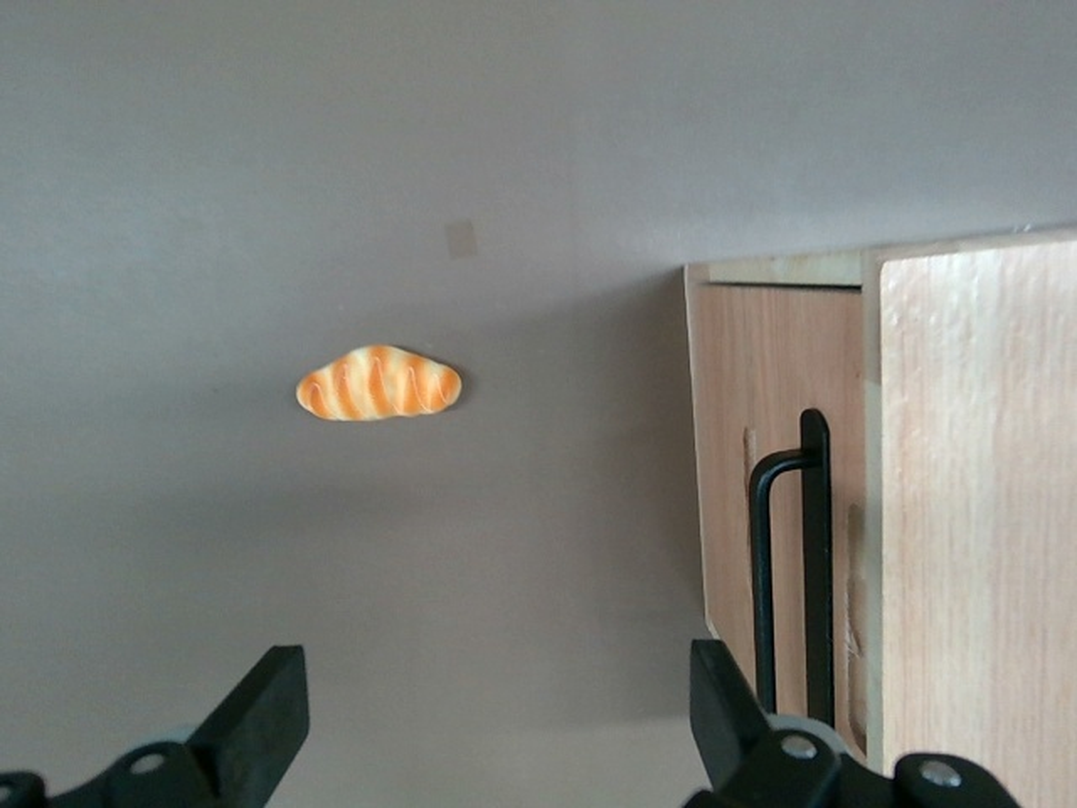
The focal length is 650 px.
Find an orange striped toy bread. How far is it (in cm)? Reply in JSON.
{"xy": [376, 382], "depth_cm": 53.6}
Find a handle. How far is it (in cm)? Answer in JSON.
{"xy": [810, 458], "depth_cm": 31.5}
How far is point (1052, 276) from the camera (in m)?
0.242
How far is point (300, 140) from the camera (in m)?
0.533
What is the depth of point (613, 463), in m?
0.589
